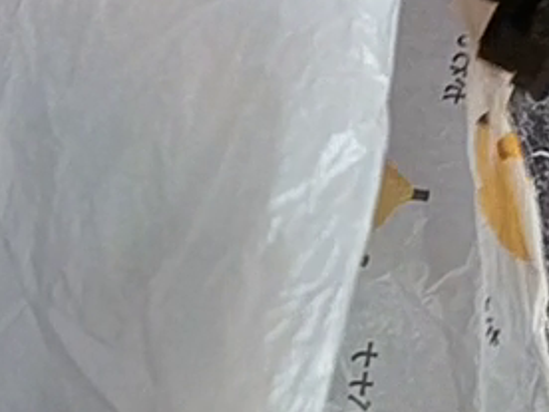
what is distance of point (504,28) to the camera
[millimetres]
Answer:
about 198 mm
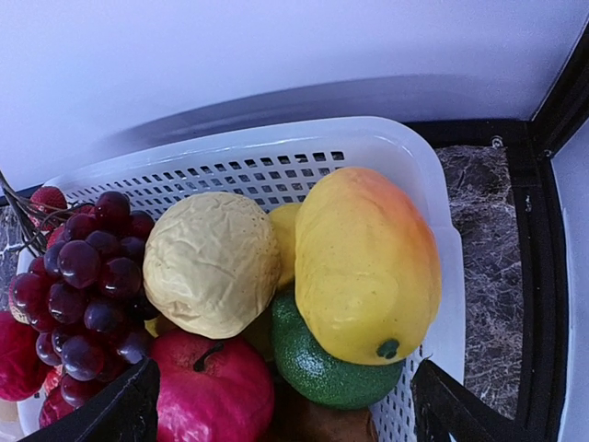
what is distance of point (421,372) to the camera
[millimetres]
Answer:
about 89 mm
